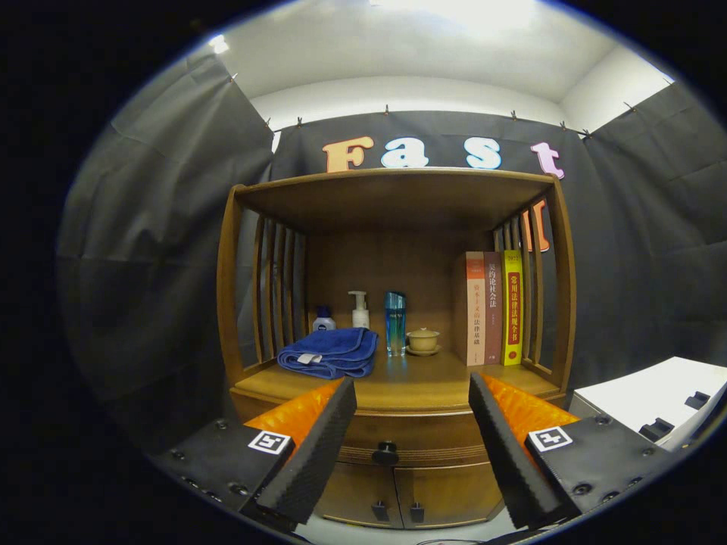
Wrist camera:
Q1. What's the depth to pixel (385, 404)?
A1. About 32.3 cm

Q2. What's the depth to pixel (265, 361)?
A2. About 47.8 cm

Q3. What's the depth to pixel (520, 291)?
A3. About 43.5 cm

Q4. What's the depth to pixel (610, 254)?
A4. About 78.5 cm

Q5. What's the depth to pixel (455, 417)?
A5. About 27.6 cm

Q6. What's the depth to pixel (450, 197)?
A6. About 42.2 cm

